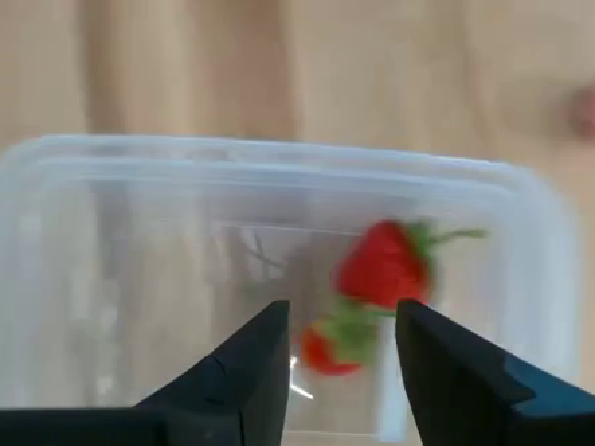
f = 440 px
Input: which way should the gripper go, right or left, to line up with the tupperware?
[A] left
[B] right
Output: [A]
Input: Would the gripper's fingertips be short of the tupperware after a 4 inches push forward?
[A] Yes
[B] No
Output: [B]
